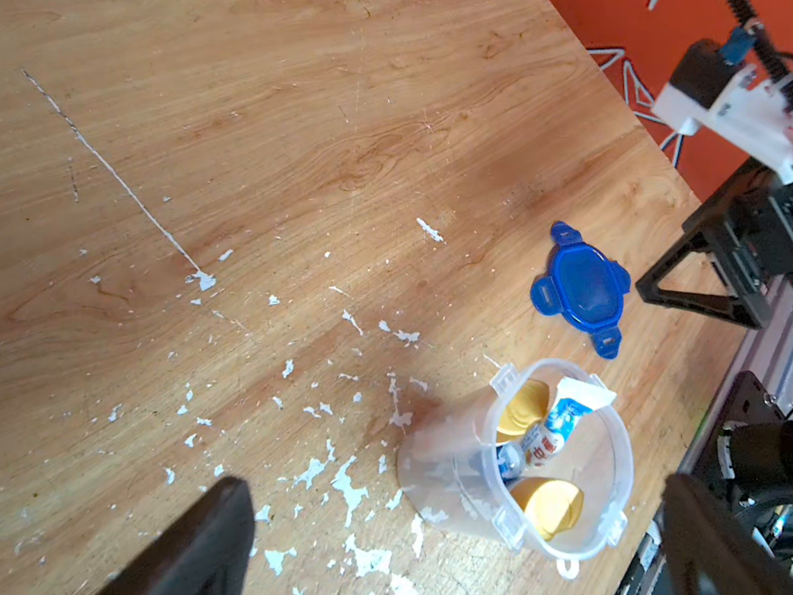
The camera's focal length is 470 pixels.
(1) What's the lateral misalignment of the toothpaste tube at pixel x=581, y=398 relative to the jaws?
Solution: right: 6.1 centimetres
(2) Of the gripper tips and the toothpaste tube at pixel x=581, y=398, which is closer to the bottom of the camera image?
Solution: the gripper tips
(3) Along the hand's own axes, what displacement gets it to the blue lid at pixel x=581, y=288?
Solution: right: 12.0 centimetres, down: 15.9 centimetres, forward: 31.6 centimetres
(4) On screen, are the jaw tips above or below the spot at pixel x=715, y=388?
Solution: below
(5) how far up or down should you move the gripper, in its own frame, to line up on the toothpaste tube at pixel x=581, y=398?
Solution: down: 8.4 centimetres
